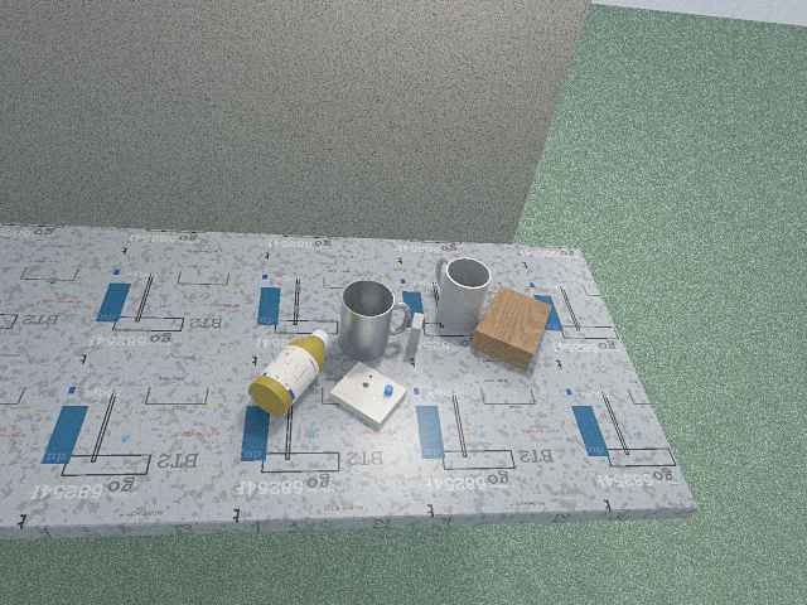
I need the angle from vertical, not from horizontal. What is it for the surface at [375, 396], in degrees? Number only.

90

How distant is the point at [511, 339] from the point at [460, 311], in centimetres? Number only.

9

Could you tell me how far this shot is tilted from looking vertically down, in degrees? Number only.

45

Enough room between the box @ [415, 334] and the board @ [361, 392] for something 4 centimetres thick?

yep

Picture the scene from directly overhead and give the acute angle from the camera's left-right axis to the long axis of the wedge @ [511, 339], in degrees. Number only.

65

